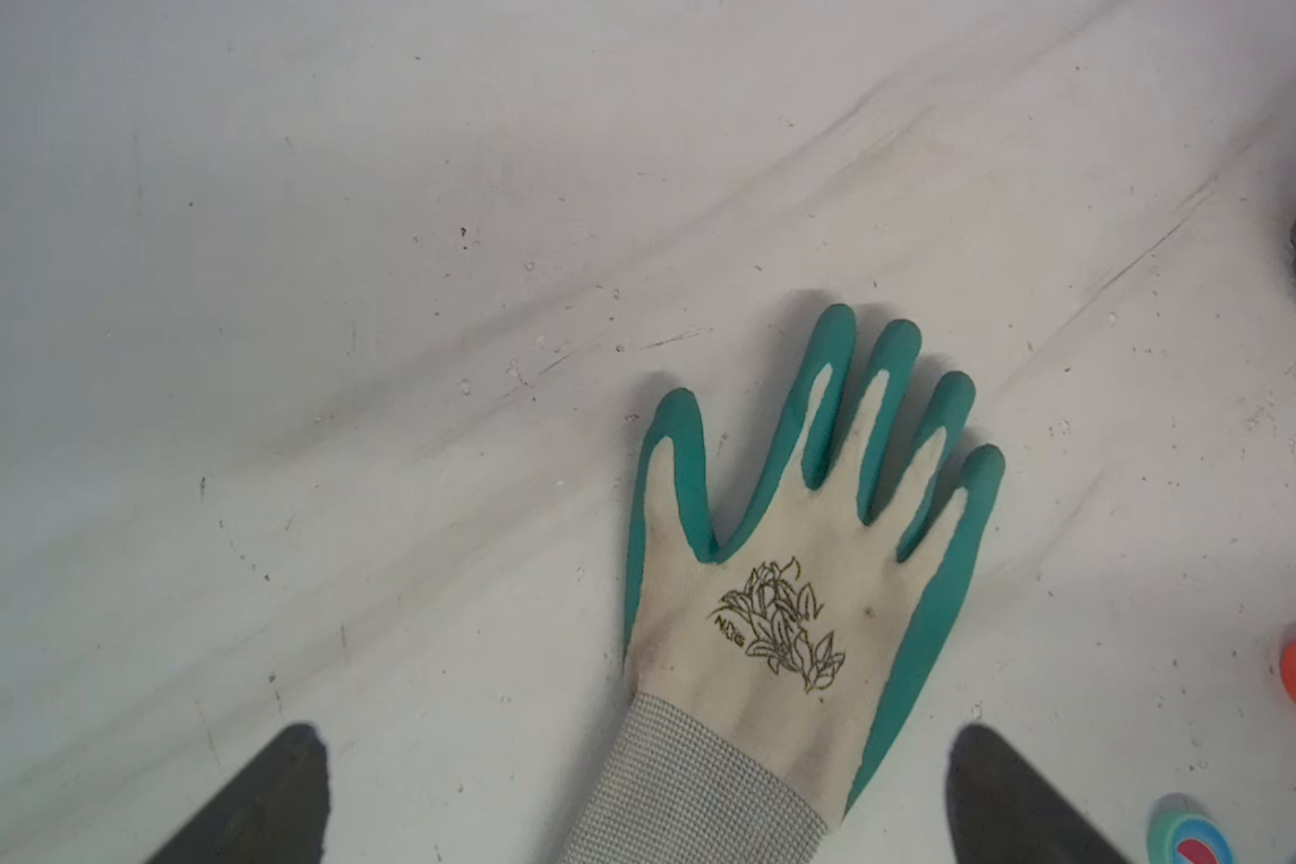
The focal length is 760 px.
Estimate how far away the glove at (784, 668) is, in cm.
25.7
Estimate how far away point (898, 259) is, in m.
0.33
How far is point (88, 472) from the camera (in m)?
0.27
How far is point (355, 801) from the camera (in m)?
0.24
